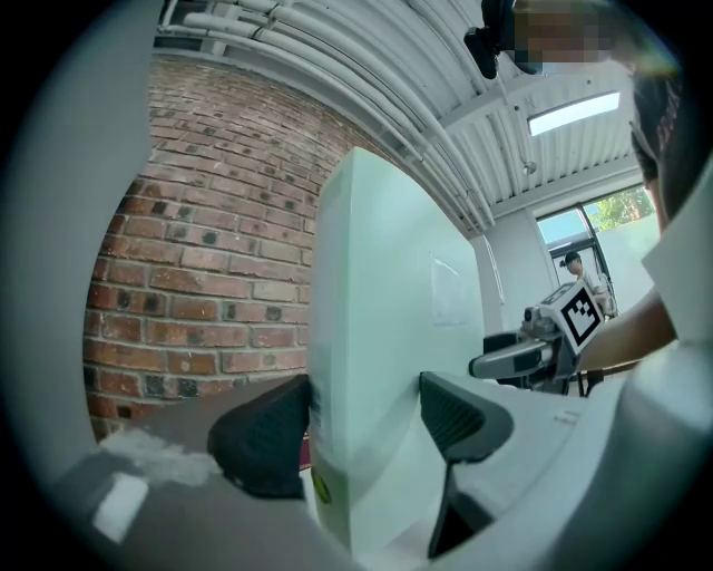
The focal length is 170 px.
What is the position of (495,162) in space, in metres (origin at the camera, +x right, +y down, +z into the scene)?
(1.658, -1.565, 1.437)

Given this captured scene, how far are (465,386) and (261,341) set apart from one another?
0.420m

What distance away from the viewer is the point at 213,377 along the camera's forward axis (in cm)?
26.8

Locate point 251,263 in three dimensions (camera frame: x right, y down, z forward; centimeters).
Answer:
(-27.9, -6.4, 38.2)

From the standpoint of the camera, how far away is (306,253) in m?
0.495

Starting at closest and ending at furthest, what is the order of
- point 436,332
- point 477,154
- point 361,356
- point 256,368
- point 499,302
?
point 361,356 < point 436,332 < point 256,368 < point 499,302 < point 477,154

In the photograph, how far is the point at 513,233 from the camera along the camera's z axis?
1.917 meters

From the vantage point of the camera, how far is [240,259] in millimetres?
364

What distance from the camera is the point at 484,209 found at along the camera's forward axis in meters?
1.791

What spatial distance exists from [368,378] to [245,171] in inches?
25.27

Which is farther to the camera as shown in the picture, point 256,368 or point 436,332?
point 256,368

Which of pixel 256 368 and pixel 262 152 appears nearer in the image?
pixel 256 368

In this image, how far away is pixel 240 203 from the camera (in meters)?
0.382

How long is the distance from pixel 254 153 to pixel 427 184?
1.666m

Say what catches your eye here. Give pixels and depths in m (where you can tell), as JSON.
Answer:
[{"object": "box", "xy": [390, 334], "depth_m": 0.078}, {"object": "small round green sticker", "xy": [322, 486]}]

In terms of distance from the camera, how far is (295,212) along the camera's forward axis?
0.497m

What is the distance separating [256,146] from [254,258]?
1.445 ft

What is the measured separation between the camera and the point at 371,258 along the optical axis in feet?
0.253
